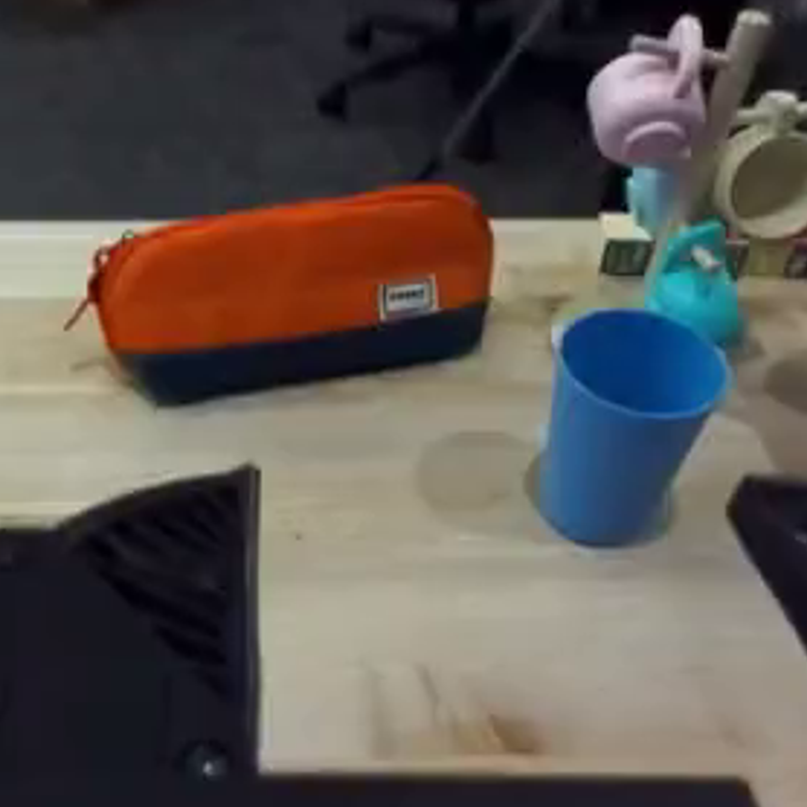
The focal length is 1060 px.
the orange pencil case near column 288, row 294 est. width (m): 0.102
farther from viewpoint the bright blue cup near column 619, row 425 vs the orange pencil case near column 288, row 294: orange pencil case
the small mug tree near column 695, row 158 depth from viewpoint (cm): 55.4
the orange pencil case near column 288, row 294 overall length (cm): 23.0
